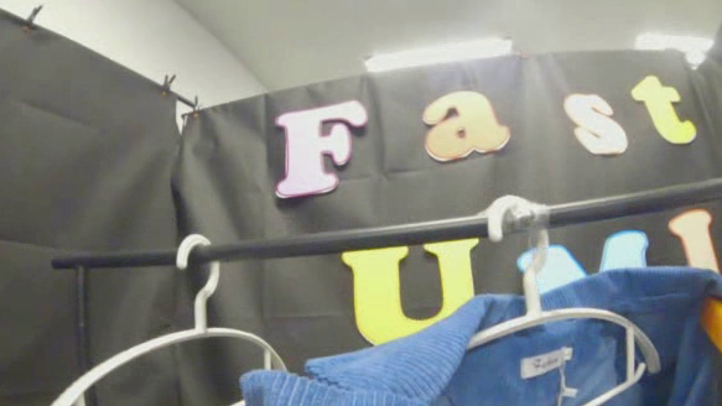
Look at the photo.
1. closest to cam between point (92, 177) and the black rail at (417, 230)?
black rail at (417, 230)
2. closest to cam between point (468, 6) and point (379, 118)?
point (379, 118)
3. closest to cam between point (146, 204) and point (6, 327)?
point (6, 327)
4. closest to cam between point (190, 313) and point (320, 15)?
point (190, 313)
